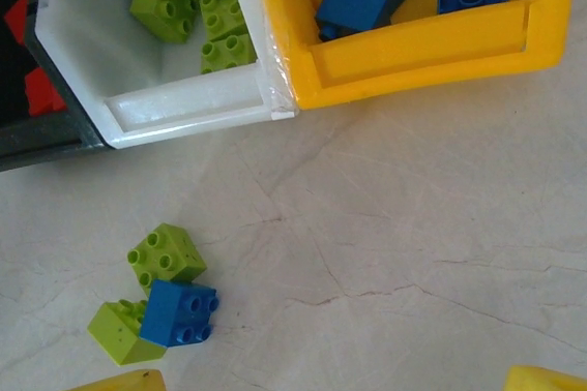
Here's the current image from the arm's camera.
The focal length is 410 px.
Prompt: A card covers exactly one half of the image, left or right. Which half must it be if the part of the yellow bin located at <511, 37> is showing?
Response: Left.

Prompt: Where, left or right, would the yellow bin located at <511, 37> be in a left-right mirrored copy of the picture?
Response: Left.

